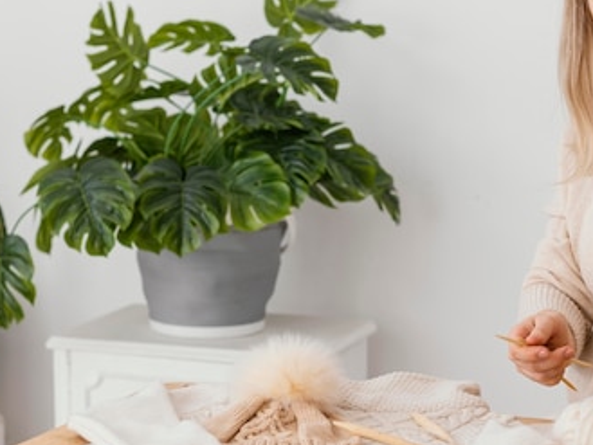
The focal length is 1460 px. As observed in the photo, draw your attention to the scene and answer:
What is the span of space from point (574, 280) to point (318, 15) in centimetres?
101

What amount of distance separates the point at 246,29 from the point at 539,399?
909 millimetres

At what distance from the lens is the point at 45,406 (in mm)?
3151

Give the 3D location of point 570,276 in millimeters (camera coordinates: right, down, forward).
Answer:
(317, 62, 1685)

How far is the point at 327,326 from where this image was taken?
2.72 m

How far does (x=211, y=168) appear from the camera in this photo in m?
2.50

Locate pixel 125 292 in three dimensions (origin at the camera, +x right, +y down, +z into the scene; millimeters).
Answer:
(-356, 146, 3042)

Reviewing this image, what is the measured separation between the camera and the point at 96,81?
2982mm

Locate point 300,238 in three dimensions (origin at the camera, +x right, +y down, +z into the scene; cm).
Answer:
(1, 3, 288)

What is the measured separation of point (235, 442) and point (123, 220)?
1111mm

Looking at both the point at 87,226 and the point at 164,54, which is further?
the point at 164,54

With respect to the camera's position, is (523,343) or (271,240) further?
(271,240)

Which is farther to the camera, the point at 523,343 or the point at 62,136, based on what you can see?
the point at 62,136

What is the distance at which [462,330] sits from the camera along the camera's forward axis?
2.78 meters

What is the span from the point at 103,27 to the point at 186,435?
57.0 inches

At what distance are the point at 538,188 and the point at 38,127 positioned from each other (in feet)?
3.03

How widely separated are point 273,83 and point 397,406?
1196mm

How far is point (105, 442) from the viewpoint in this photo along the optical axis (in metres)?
1.27

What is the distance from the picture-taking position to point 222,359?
2487 millimetres

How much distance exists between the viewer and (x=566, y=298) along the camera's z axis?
1.65m

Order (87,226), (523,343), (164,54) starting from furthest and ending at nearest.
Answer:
(164,54) → (87,226) → (523,343)

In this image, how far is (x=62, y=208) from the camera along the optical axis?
2.41 meters

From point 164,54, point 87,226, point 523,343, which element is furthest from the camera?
point 164,54
